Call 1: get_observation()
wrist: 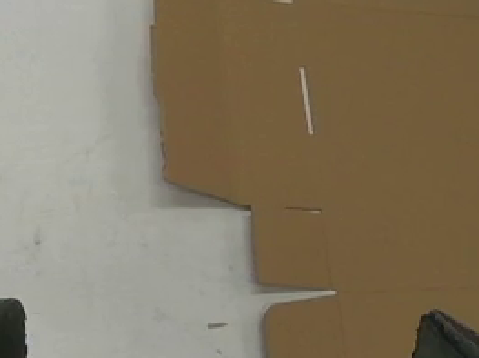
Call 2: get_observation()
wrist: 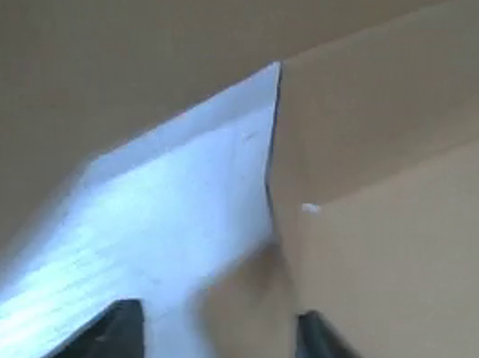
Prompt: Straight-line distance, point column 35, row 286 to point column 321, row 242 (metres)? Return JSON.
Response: {"value_m": 0.097}

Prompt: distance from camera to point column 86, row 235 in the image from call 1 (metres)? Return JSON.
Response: {"value_m": 0.458}

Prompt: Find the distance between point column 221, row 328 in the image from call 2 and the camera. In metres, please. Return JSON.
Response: {"value_m": 0.236}

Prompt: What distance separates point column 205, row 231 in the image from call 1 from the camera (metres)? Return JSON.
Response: {"value_m": 0.478}

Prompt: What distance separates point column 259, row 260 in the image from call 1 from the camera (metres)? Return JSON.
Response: {"value_m": 0.475}

